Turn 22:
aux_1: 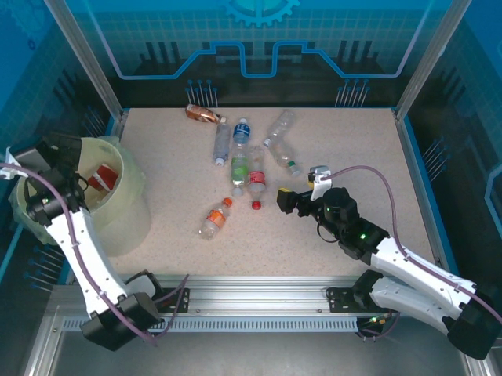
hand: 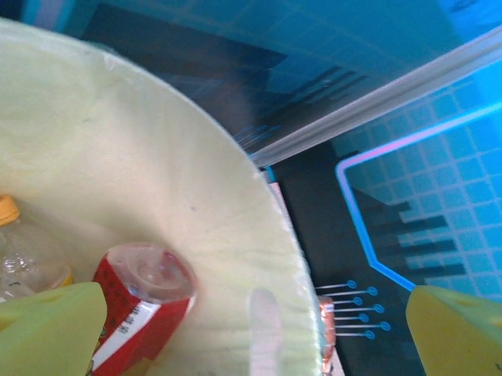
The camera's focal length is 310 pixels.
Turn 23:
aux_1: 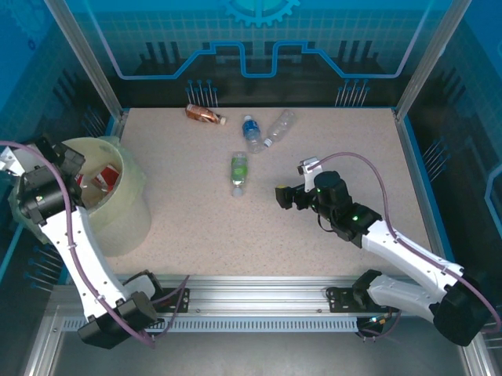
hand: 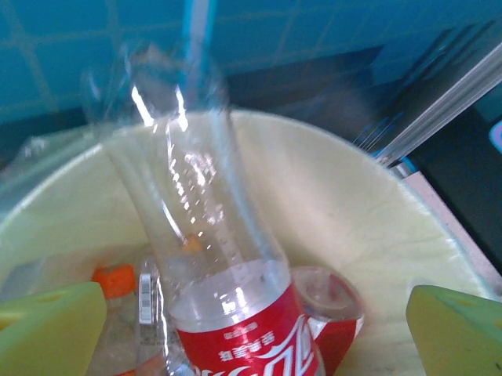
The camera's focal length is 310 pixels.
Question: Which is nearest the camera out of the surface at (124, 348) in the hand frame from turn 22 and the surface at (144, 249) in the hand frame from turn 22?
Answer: the surface at (124, 348) in the hand frame from turn 22

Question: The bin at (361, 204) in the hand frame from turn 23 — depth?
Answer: around 8.6 inches

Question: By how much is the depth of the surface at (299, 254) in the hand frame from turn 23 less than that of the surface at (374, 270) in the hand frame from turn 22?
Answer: 12.1 inches

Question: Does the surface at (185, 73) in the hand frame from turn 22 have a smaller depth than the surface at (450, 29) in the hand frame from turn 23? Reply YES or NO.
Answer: YES

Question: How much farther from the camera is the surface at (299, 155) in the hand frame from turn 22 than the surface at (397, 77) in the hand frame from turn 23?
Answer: 12.0 inches

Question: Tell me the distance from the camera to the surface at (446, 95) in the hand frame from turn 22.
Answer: around 18.7 inches

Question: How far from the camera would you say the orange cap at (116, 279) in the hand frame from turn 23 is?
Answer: around 9.1 inches

